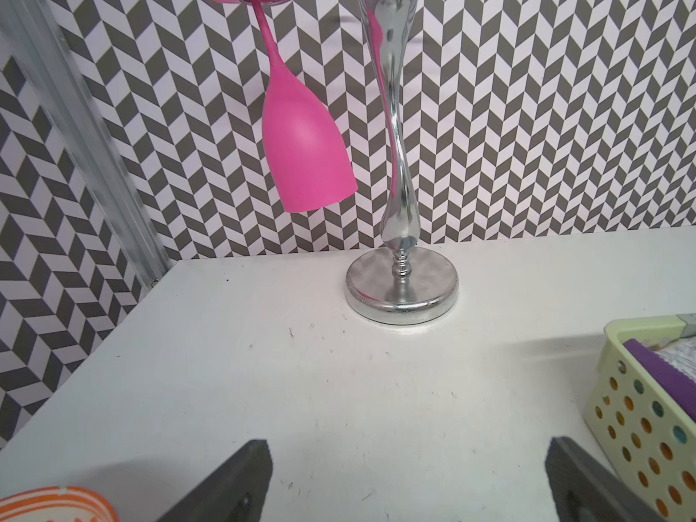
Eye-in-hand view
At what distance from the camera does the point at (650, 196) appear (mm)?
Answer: It's about 471 millimeters away.
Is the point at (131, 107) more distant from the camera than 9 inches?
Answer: yes
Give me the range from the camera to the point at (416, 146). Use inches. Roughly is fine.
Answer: It's 17 inches away.
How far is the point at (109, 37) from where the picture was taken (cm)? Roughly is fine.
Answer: Maybe 38 centimeters.
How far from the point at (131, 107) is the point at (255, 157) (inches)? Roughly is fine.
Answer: roughly 6 inches
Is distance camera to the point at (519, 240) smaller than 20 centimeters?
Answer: no
